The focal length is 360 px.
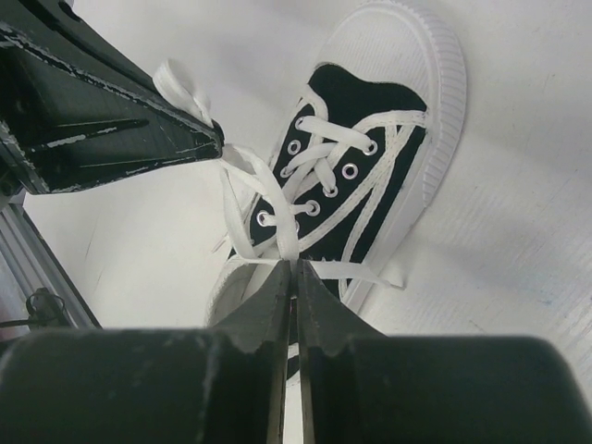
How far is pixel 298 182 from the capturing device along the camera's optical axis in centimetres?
19.2

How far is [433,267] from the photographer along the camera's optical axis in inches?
8.42

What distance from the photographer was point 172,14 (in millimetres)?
353

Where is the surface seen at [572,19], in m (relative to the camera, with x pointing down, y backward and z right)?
(-0.102, -0.177, 0.136)

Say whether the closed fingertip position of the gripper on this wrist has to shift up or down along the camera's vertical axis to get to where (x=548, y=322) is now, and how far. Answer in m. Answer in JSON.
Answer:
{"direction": "down", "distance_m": 0.031}

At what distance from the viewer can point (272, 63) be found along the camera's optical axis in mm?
282

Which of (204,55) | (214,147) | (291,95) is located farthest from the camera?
(204,55)

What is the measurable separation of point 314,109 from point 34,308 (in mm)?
509

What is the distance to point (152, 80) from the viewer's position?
0.528ft

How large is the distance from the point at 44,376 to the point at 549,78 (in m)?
0.23

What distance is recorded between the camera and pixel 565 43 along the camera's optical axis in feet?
0.58

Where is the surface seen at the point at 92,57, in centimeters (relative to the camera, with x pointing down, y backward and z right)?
(-6.7, -14.2, -8.2)

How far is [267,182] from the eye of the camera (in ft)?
0.54

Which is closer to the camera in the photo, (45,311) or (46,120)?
(46,120)

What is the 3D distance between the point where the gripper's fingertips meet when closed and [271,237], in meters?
0.05

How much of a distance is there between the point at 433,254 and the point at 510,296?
0.04 metres

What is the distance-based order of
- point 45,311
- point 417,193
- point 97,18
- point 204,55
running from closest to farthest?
point 417,193, point 204,55, point 97,18, point 45,311

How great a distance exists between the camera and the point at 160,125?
0.523ft

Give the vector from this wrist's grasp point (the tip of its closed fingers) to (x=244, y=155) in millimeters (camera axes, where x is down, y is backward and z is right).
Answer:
(-52, -26, -24)

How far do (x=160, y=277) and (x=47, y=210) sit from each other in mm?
278

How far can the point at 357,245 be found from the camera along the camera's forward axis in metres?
0.19

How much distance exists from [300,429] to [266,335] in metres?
0.23

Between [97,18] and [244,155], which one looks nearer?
[244,155]

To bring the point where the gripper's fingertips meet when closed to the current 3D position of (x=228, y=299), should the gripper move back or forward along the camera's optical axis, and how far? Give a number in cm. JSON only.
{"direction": "forward", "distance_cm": 6.3}

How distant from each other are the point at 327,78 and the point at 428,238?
11.1cm

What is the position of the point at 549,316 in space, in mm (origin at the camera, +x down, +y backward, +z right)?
(46, -181, 128)

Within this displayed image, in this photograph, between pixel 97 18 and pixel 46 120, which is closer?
pixel 46 120
